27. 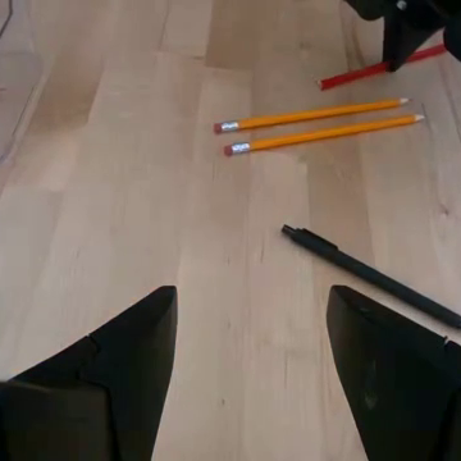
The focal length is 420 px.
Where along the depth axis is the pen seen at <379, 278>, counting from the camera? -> Around 295 millimeters
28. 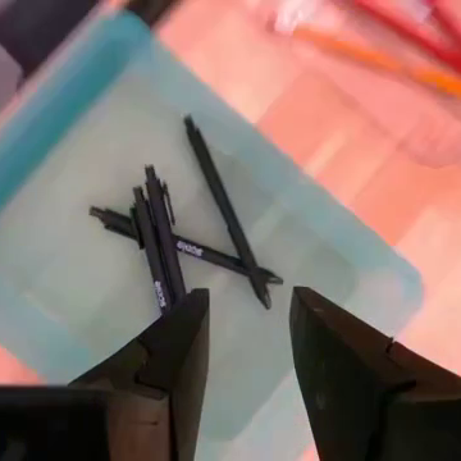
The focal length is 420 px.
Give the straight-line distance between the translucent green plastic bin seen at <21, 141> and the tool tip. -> Around 215 millimeters
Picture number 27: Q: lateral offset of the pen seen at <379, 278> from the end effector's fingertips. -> Right by 107 millimeters
